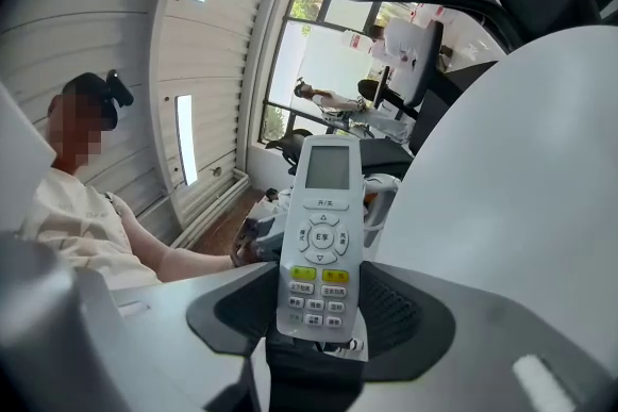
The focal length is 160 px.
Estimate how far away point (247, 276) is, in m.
0.065
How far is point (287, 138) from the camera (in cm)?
67.3
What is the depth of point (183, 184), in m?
2.310
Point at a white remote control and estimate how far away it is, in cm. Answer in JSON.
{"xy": [320, 259], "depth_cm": 8.7}
